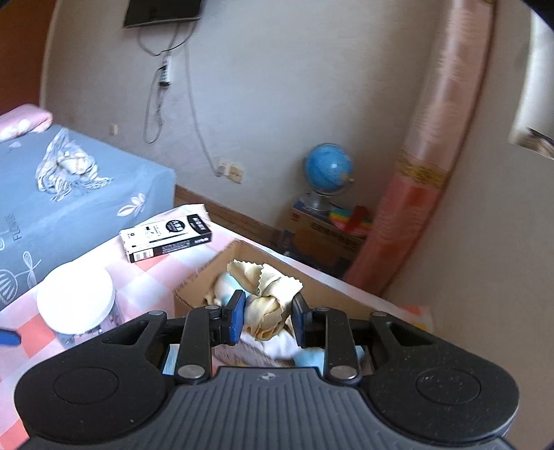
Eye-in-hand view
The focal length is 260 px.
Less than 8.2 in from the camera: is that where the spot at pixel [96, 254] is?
no

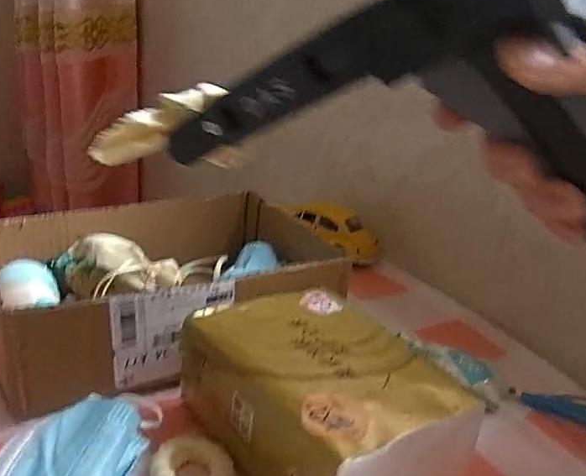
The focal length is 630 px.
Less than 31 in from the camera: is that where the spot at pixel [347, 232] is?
yes

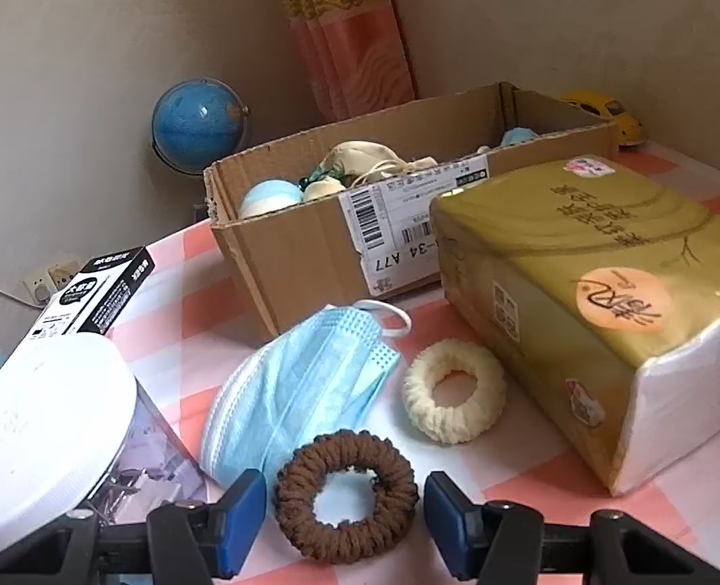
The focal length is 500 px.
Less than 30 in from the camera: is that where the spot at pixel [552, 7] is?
yes

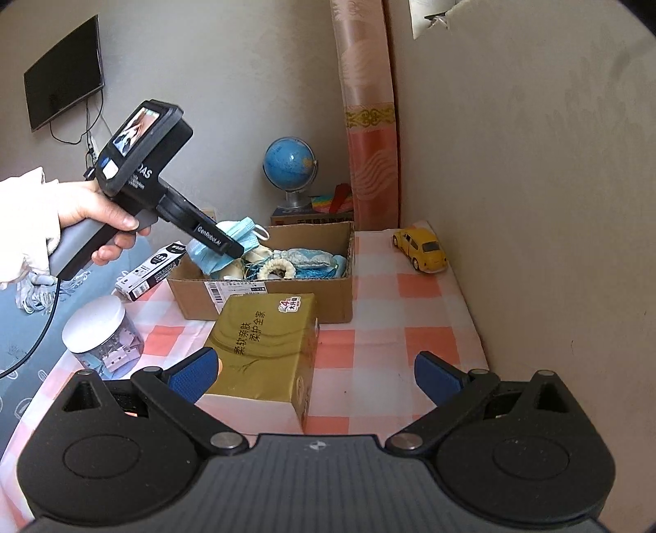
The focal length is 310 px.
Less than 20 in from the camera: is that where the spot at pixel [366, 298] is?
yes

